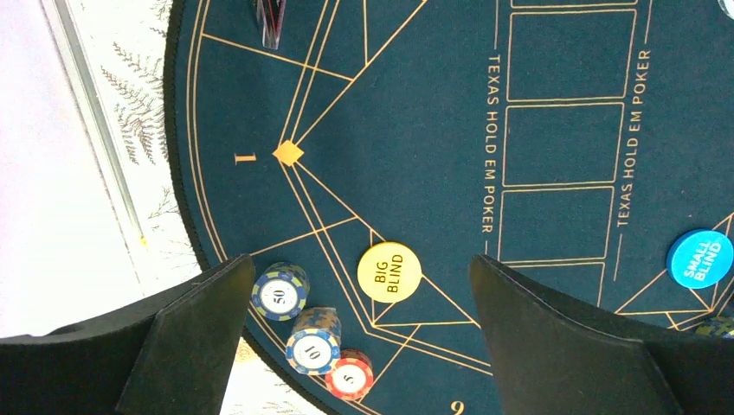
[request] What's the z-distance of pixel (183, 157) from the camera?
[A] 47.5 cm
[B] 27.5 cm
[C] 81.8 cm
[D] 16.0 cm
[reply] [B] 27.5 cm
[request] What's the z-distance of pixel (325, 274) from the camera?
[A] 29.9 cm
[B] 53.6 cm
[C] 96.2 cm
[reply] [A] 29.9 cm
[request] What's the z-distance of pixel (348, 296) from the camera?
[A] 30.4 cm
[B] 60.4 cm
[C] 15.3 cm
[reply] [A] 30.4 cm
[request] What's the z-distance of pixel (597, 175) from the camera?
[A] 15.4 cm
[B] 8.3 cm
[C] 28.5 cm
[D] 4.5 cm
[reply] [C] 28.5 cm
